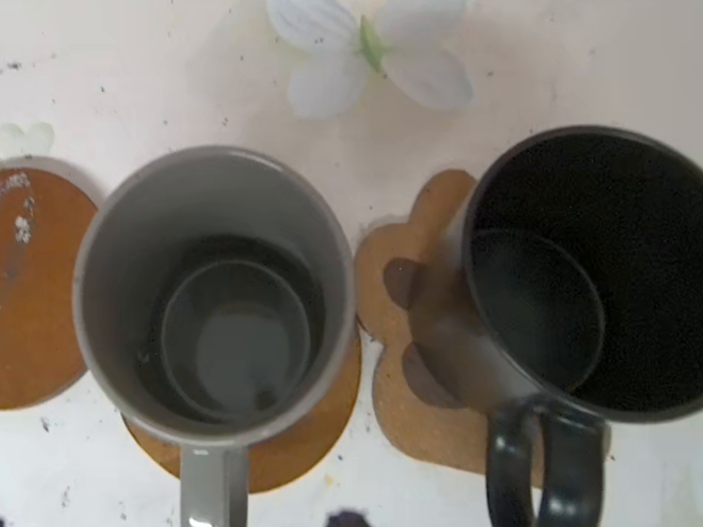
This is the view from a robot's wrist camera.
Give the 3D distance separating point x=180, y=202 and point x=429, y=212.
About 5 inches apart.
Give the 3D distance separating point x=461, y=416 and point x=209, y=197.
About 6 inches apart.
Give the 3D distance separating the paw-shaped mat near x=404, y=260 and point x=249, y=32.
About 5 inches apart.
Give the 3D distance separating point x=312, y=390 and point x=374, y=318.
About 5 inches apart.
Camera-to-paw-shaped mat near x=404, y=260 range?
Roughly 13 inches from the viewpoint.
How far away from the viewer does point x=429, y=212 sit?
Close to 13 inches.
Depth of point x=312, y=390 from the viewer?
That's 7 inches.
